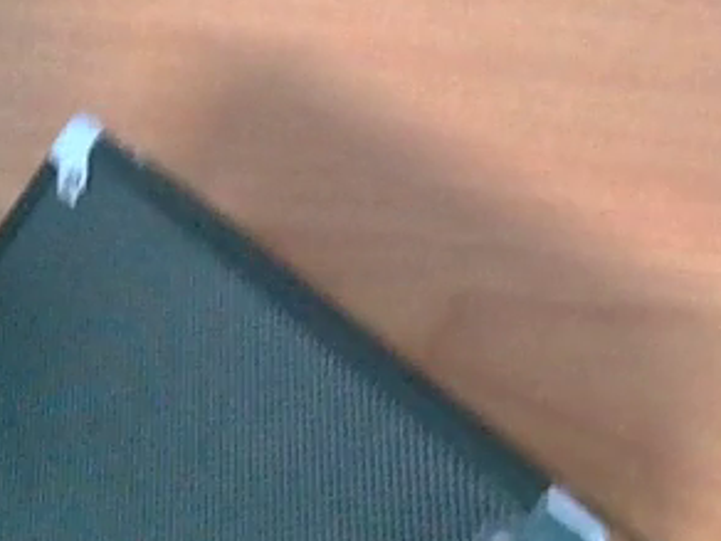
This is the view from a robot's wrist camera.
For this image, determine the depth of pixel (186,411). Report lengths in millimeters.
239 millimeters.

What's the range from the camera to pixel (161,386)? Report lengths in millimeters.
245 millimeters.

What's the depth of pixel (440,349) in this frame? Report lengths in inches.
11.1 inches.

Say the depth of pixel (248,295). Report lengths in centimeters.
24.3 centimeters.

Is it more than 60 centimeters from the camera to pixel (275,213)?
No.

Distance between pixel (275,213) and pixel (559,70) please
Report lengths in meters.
0.102 meters.

